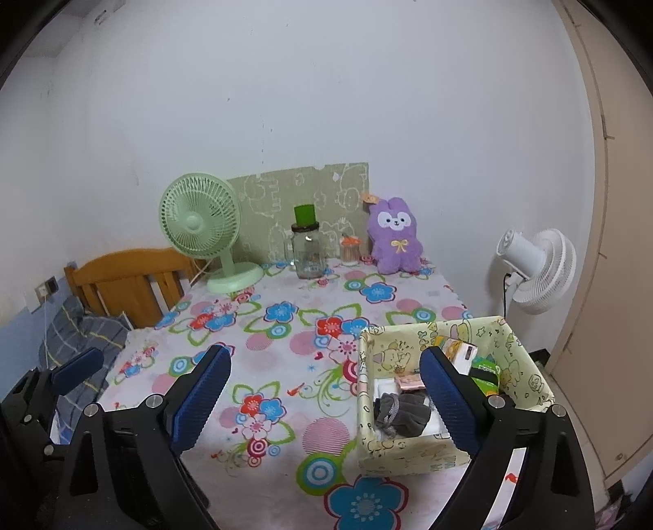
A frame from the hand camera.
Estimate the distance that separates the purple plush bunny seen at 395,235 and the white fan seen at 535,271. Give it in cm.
46.6
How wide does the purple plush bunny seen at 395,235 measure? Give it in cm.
11.9
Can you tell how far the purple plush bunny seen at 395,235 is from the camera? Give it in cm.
61.7
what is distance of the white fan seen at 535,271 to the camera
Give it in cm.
56.0
